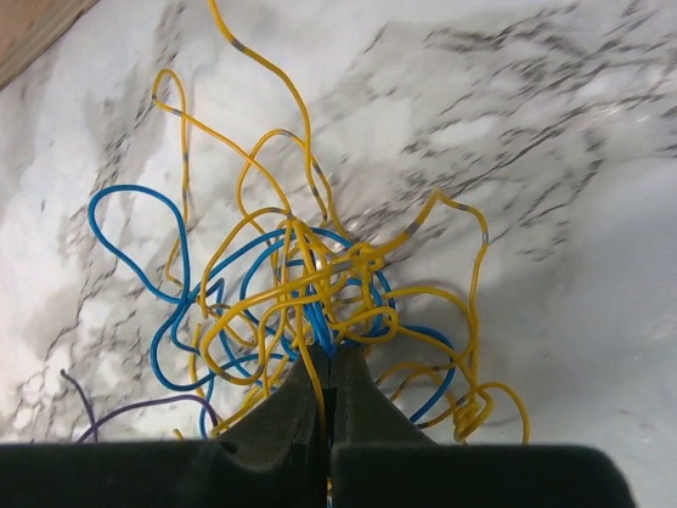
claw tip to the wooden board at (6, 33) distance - 0.178 metres
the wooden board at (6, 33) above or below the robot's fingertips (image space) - above
